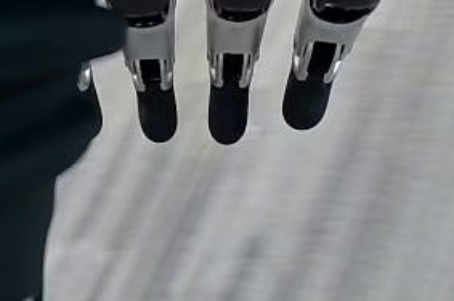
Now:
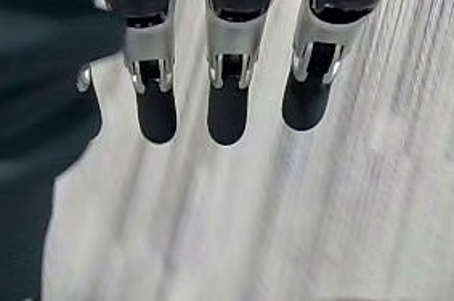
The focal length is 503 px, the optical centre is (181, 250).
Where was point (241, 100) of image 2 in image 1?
on the gripper
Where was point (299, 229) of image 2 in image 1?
out of view
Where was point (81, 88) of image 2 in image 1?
on the gripper
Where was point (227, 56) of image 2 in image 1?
on the gripper
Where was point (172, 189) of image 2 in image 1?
out of view
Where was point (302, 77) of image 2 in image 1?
on the gripper
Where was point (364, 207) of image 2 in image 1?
out of view
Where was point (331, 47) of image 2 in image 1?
on the gripper
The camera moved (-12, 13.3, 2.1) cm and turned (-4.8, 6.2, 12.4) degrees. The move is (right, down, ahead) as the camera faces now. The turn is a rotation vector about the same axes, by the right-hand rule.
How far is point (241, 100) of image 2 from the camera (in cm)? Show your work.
Match in image 1: it moves with the camera, so can't triangulate
Estimated depth ≈ 18.5 cm
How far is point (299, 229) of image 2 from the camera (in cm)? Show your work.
Match in image 1: out of view, so can't triangulate
Estimated depth ≈ 63.9 cm
